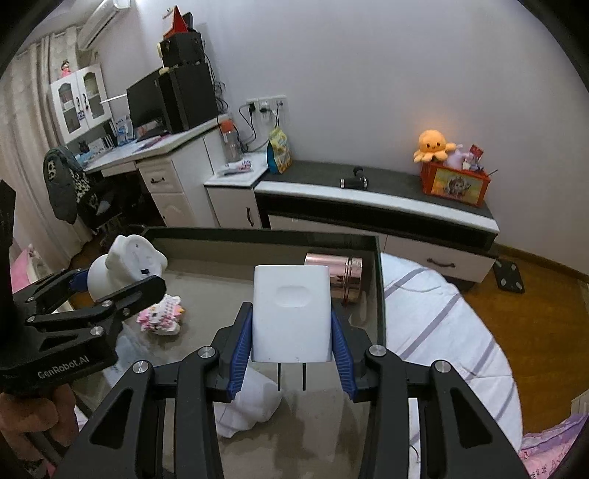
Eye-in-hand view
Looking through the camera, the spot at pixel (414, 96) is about 29.8 inches away.
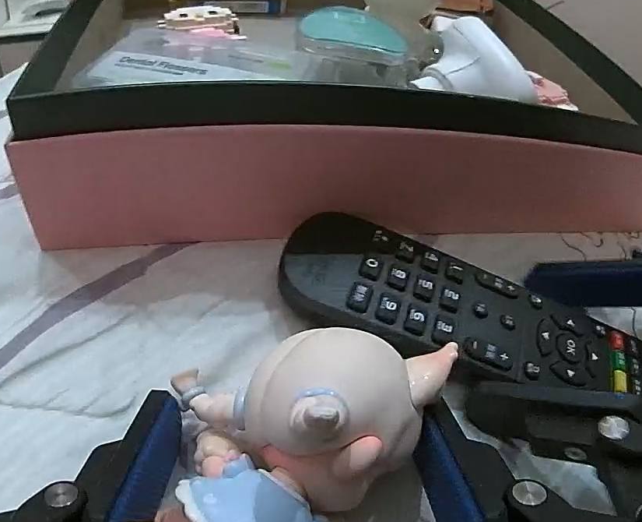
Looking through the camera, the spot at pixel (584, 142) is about 6.2 inches away.
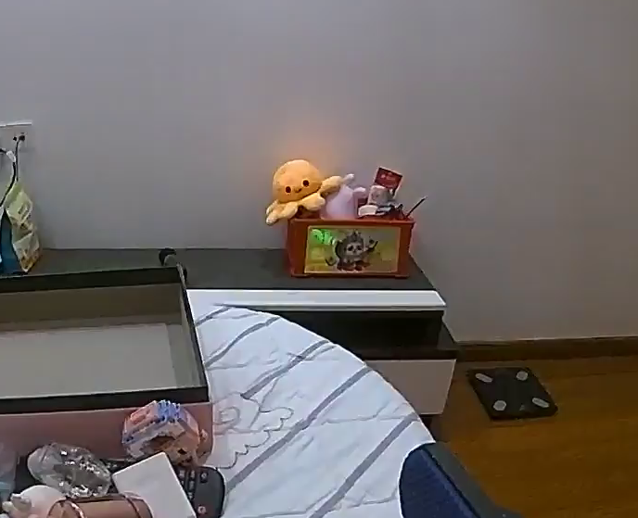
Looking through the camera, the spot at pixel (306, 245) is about 57.6 inches away.
